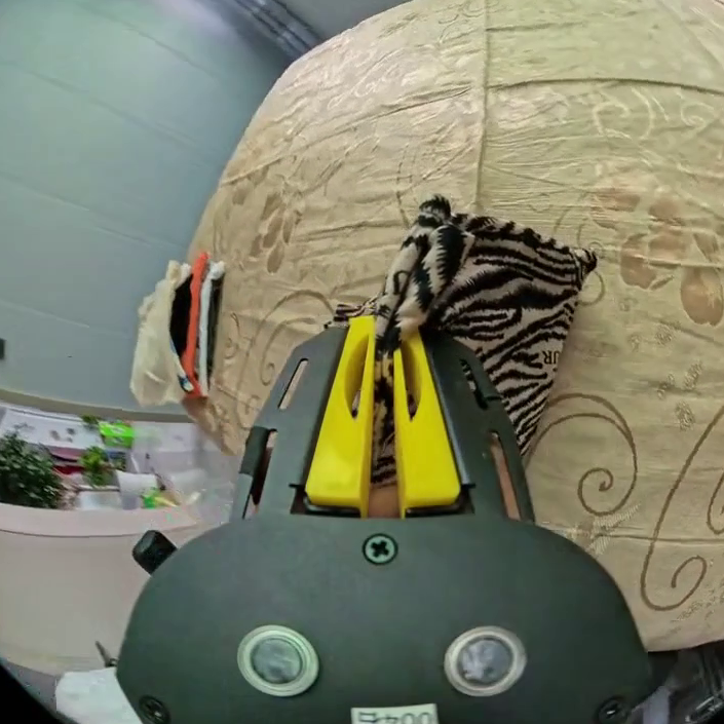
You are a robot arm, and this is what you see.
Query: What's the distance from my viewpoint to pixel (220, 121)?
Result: 60 in
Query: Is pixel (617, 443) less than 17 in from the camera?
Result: yes
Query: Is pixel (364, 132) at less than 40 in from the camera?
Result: yes
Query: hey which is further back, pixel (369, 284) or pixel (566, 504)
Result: pixel (369, 284)
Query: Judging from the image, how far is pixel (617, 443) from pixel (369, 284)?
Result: 18 in
